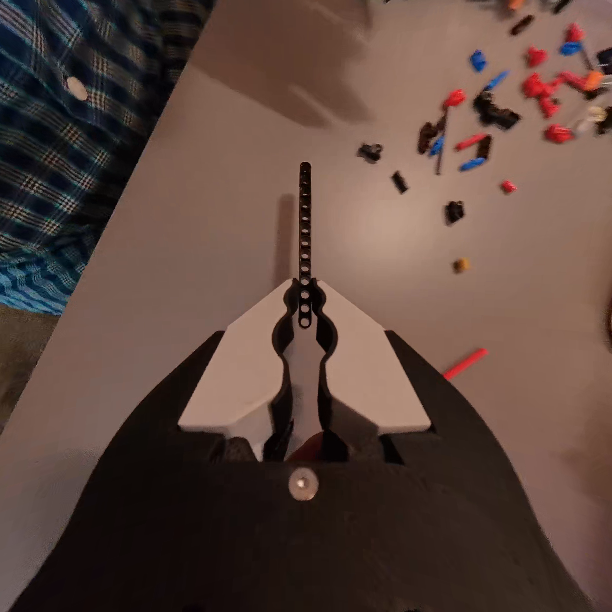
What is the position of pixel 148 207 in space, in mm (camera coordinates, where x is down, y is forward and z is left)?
(-65, 170, 104)

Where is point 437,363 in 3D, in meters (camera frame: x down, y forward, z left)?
(0.042, 0.188, -0.096)

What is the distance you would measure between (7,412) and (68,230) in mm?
999

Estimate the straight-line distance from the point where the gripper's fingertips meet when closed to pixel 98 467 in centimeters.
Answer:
11.8

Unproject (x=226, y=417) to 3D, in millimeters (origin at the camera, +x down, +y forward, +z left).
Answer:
(28, 65, 20)

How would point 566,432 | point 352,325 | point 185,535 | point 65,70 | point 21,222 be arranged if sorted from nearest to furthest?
point 185,535 < point 352,325 < point 65,70 < point 21,222 < point 566,432

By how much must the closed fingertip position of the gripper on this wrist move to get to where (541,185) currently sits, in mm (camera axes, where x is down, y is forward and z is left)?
(-84, 59, -193)

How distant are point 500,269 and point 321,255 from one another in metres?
0.14

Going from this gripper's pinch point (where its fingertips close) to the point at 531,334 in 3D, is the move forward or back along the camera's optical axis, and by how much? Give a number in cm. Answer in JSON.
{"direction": "forward", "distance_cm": 4.7}

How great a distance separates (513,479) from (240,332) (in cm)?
8.2

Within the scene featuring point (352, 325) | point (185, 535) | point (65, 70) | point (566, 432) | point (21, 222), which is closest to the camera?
point (185, 535)

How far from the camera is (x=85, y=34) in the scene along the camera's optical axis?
14.2 centimetres

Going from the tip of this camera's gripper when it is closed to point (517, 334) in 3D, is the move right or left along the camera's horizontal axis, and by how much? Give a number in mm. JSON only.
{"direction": "right", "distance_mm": 163}

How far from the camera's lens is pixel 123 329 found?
6.38 inches

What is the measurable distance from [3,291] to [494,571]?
1.293 ft

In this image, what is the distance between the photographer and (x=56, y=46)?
13.3 cm

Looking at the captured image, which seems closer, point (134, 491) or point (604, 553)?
point (134, 491)

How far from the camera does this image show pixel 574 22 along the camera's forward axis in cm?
22.8

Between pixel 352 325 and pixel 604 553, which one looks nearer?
pixel 352 325

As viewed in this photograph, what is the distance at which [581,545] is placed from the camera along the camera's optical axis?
191 millimetres

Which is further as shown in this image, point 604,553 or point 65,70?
point 604,553

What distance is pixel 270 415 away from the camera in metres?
0.07

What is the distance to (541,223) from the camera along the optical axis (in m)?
0.21

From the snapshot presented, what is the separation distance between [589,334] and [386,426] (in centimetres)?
25.2

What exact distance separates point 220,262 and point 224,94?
122 millimetres

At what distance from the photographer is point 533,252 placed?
206mm

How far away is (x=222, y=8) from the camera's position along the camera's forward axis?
18.7cm
